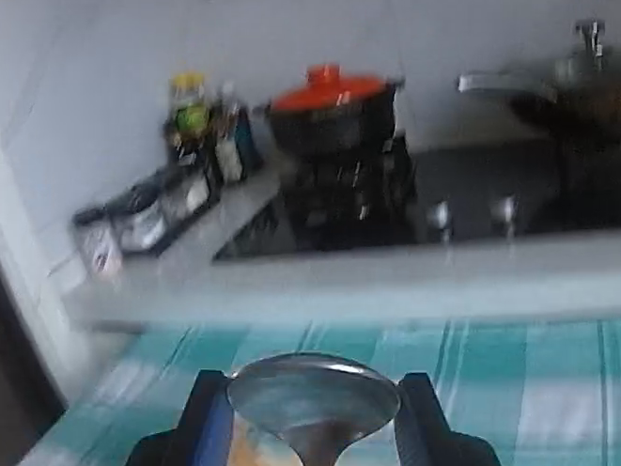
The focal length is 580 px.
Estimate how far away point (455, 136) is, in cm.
114.3
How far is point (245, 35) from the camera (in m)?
1.197
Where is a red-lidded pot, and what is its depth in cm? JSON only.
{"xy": [339, 110], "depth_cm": 85.5}
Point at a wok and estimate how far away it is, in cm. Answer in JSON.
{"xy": [600, 89], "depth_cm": 65.1}
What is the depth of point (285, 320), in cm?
73.2
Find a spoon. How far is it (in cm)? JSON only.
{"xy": [318, 403], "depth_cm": 13.4}
